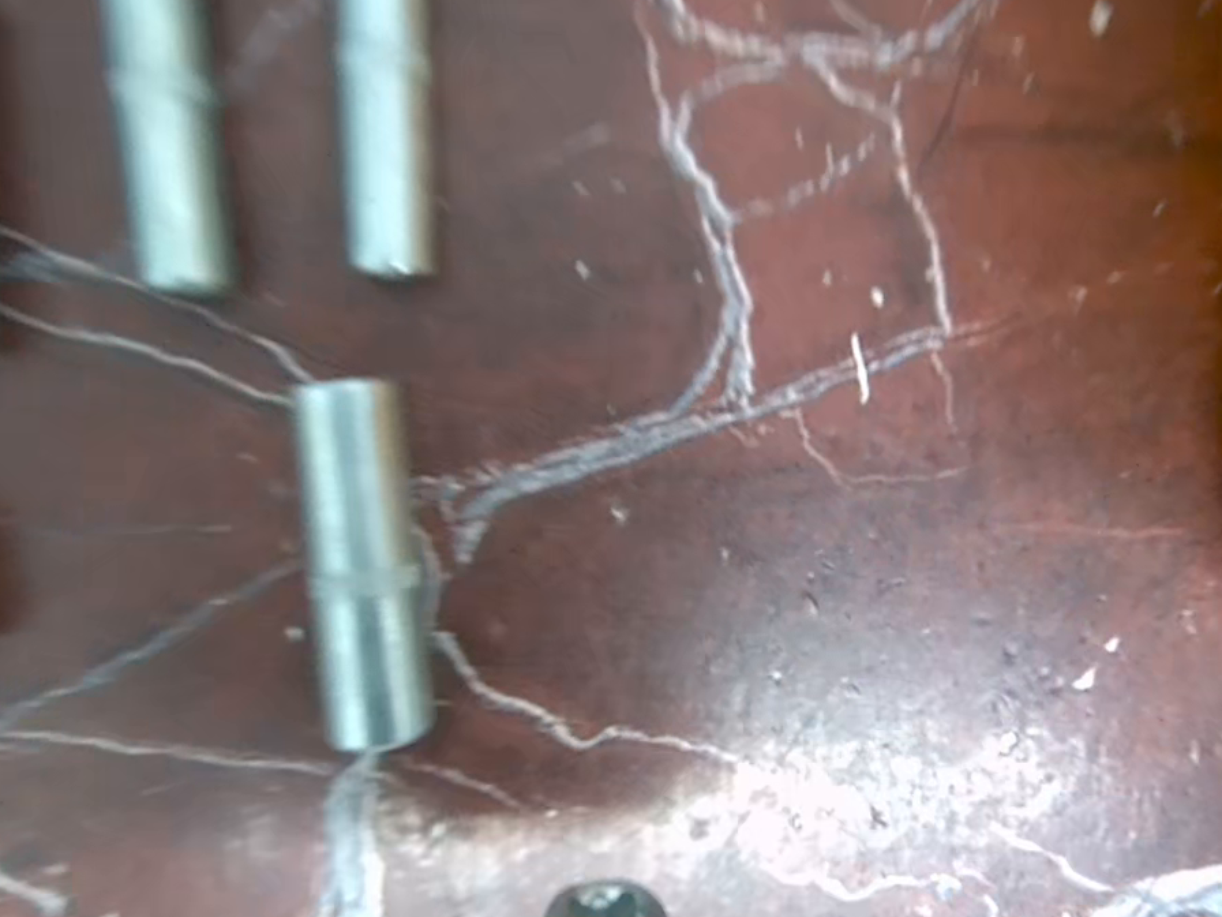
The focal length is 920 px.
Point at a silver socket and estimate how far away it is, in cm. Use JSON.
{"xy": [366, 577], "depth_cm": 12.5}
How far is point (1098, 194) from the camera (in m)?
0.137
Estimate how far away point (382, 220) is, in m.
0.121
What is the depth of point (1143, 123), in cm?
13.6
